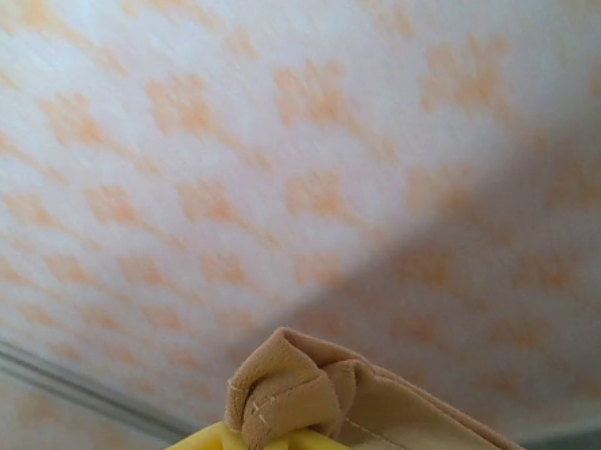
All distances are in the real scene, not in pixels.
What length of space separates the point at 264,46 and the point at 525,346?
377 mm

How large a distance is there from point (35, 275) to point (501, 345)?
0.503 metres

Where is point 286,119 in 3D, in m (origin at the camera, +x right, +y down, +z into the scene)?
(-0.010, -0.072, 0.368)

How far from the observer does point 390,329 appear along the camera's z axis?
537mm

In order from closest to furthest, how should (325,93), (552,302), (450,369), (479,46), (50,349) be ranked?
(479,46), (325,93), (552,302), (450,369), (50,349)

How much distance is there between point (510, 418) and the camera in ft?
2.045

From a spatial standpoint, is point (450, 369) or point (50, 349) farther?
point (50, 349)

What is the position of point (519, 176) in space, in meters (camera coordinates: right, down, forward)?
(0.148, -0.033, 0.373)

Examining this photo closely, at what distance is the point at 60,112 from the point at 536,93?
1.081 feet

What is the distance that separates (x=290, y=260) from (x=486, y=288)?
0.171 meters

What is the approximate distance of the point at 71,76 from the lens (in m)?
0.368

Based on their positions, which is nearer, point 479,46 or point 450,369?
point 479,46

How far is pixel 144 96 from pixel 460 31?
211 millimetres

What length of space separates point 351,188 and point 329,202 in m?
0.023

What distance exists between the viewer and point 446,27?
12.01 inches

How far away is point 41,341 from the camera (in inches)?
27.90

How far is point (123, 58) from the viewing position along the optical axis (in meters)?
0.351

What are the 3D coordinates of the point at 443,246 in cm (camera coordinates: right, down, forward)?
(11.4, 1.8, 43.5)

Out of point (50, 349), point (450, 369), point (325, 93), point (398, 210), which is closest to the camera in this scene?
point (325, 93)

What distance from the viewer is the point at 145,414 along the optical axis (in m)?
0.815

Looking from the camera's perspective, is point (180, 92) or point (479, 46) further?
point (180, 92)

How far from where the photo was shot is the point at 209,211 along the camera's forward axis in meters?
0.451

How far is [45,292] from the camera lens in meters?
0.605
